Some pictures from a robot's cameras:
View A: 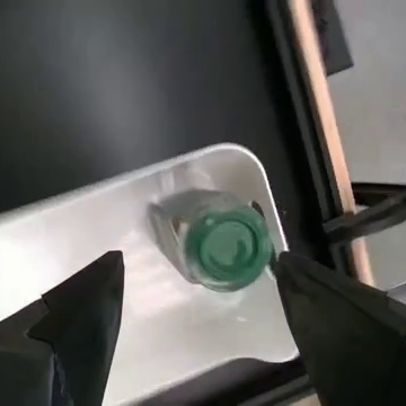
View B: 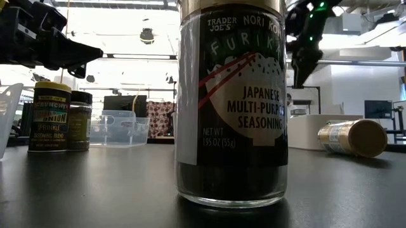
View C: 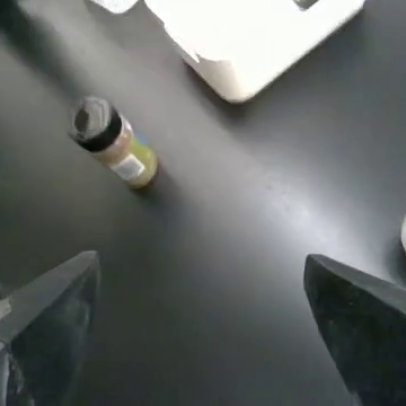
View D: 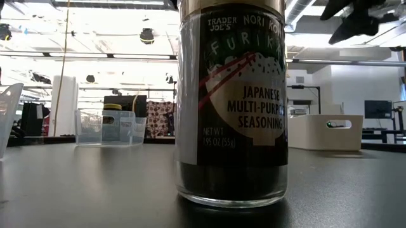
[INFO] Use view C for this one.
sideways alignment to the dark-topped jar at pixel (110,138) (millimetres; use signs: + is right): -62
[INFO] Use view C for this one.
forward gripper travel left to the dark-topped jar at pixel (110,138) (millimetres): 213
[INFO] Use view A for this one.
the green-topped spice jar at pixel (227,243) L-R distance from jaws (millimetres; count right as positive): +16
